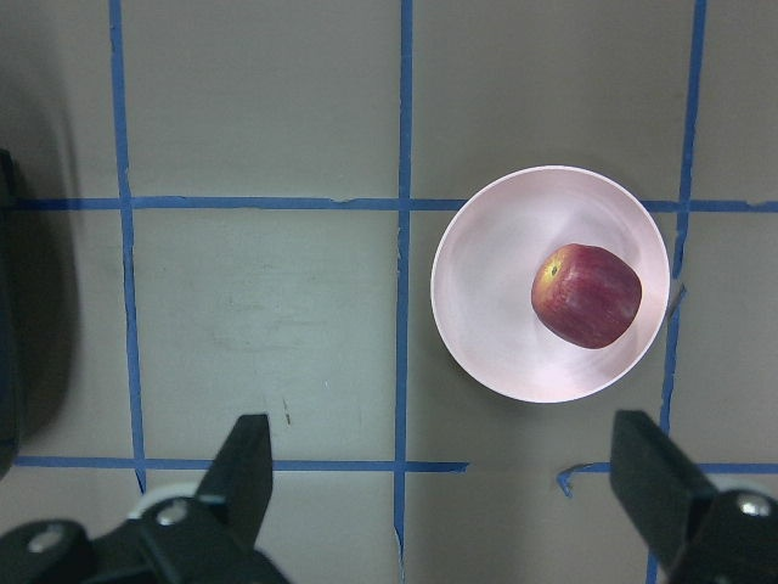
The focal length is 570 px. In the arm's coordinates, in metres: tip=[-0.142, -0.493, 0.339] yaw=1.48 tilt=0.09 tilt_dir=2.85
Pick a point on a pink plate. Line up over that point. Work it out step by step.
Pink plate: pixel (539, 209)
Where the gripper would land: (414, 289)
Offset right in the image ≈ 0.106 m
Offset up in the image ≈ 0.068 m
Image right, in the arm's axes = (cos(yaw), sin(yaw)) = (cos(1.48), sin(1.48)) = (0.091, 0.996)
Image up, in the arm's axes = (-sin(yaw), cos(yaw)) = (-0.996, 0.091)
Move = offset right * image right + offset up * image up = 0.106 * (0.091, 0.996) + 0.068 * (-0.996, 0.091) = (-0.058, 0.112) m
New position = tip + move = (-0.142, -0.493) + (-0.058, 0.112) = (-0.200, -0.381) m
Distance to move = sqrt((-0.058)^2 + 0.112^2) = 0.126 m
Lined up before moving (within 0.02 m)? 0.126 >= 0.02, so no
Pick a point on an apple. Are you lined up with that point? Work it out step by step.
Apple: pixel (587, 292)
Where the gripper would land: (414, 289)
Offset right in the image ≈ 0.125 m
Offset up in the image ≈ 0.005 m
Image right, in the arm's axes = (cos(yaw), sin(yaw)) = (cos(1.48), sin(1.48)) = (0.091, 0.996)
Image up, in the arm's axes = (-sin(yaw), cos(yaw)) = (-0.996, 0.091)
Move = offset right * image right + offset up * image up = 0.125 * (0.091, 0.996) + 0.005 * (-0.996, 0.091) = (0.006, 0.125) m
New position = tip + move = (-0.142, -0.493) + (0.006, 0.125) = (-0.136, -0.368) m
Distance to move = sqrt(0.006^2 + 0.125^2) = 0.125 m
Lined up (within 0.02 m)? 0.125 >= 0.02, so no
